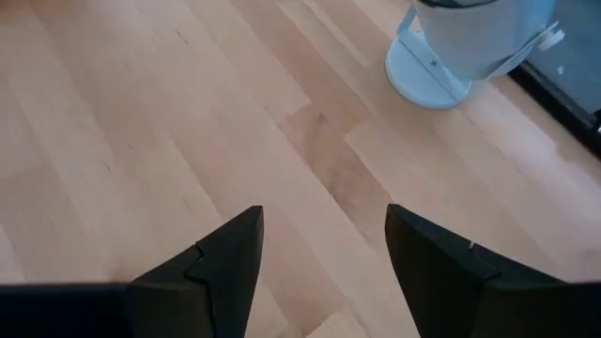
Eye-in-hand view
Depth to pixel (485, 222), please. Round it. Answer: 30 cm
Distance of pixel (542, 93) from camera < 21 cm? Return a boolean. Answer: false
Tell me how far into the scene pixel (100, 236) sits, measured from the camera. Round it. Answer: 24 cm
